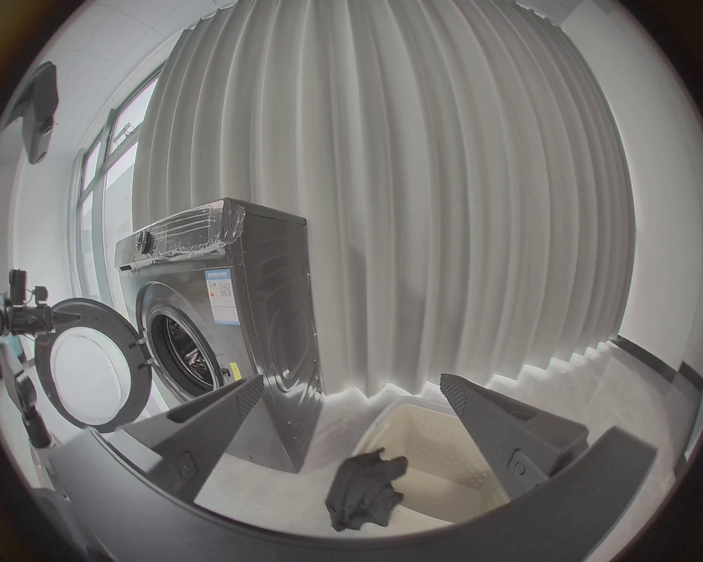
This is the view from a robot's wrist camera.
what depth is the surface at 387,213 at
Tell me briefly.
The camera is 27.7 inches from the surface at 387,213.
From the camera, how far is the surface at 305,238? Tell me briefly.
Approximately 26.3 inches.
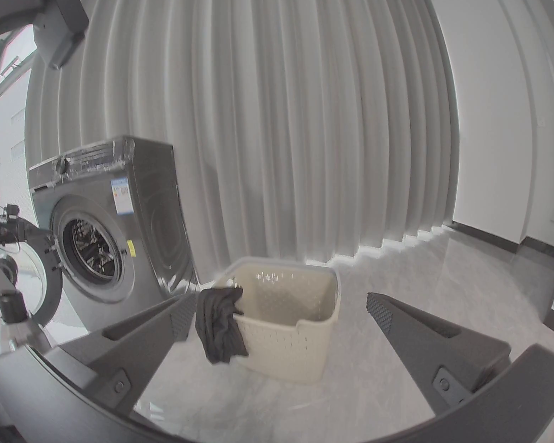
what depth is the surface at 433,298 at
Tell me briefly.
The camera is 29.6 inches from the surface at 433,298.
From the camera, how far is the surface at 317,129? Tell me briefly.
Approximately 36.2 inches.
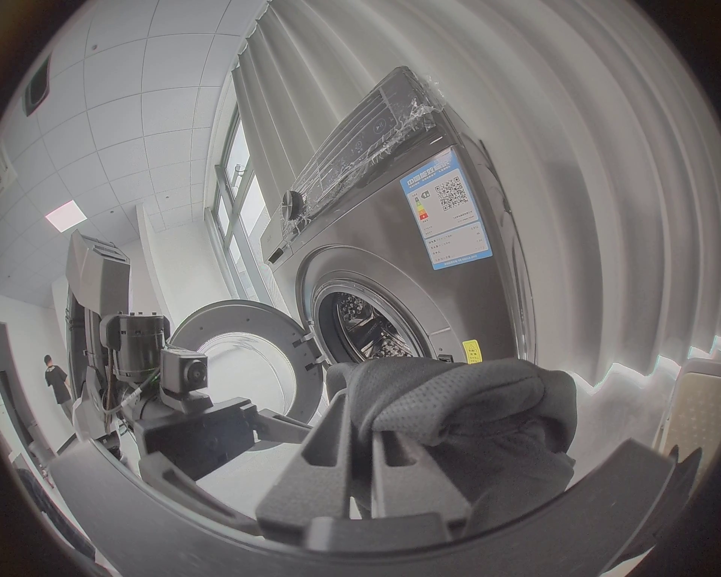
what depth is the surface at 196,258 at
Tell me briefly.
The camera is 115.4 inches from the surface at 196,258.
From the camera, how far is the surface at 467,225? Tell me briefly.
Approximately 6.8 inches.
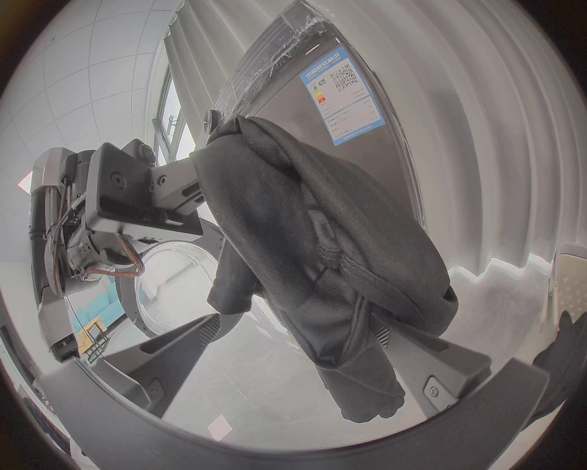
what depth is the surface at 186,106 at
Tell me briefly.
The camera is 35.3 inches from the surface at 186,106.
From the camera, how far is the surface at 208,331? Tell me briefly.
Approximately 3.2 inches.
